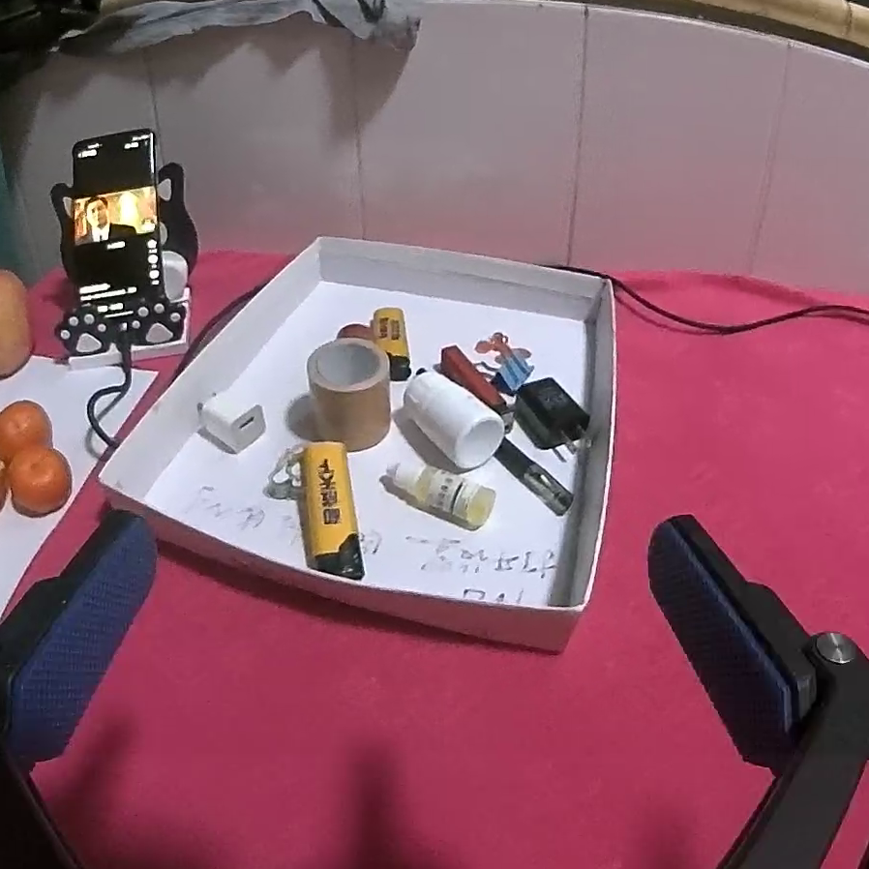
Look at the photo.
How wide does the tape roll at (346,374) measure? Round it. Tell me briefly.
About 4 centimeters.
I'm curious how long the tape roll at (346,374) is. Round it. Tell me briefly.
Best guess, 7 centimeters.
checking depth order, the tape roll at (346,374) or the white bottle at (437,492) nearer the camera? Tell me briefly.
The white bottle, it seems.
